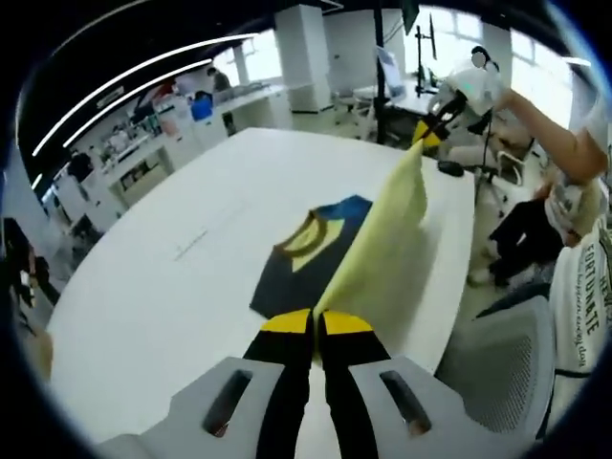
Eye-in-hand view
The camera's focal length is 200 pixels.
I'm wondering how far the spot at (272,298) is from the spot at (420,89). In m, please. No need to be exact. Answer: Around 1.77 meters
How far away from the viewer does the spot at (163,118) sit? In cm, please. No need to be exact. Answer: Around 165 centimeters
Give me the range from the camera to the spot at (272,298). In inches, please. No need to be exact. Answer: Around 13 inches
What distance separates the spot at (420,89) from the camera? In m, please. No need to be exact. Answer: Around 1.21 meters
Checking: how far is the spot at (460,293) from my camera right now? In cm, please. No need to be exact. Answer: Around 28 centimeters
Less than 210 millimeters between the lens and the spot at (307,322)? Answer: Yep
